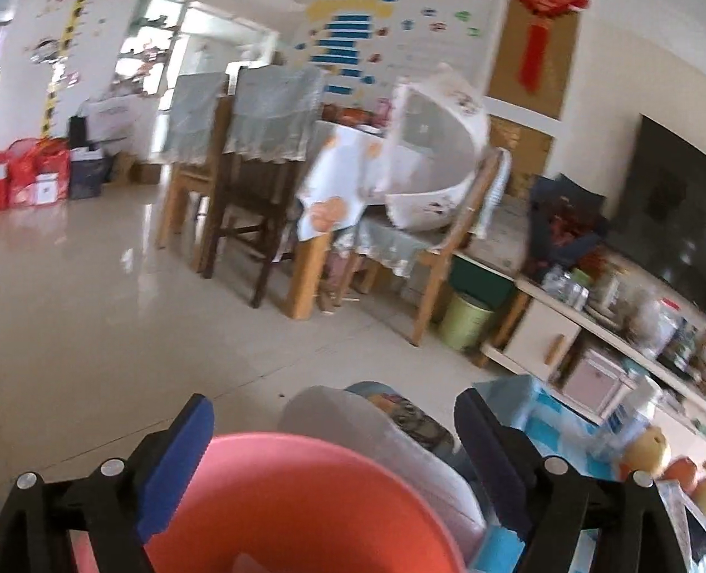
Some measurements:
which farther the point at column 164, row 58 vs the point at column 259, row 522: The point at column 164, row 58.
camera distance the point at column 91, row 161 minus the point at column 444, row 509: 1.7 m.
the point at column 276, row 50 depth value: 3.6 m.
measured distance the point at column 164, row 58 to the point at column 259, row 522: 4.2 m.
the point at column 121, row 118 range from camera: 2.1 m.
est. distance the point at column 276, row 50 to the point at column 444, row 509: 4.8 m.
viewer distance to the point at column 109, row 88: 1.9 m.
the point at column 109, row 88 → the point at column 121, row 118 length: 0.3 m.
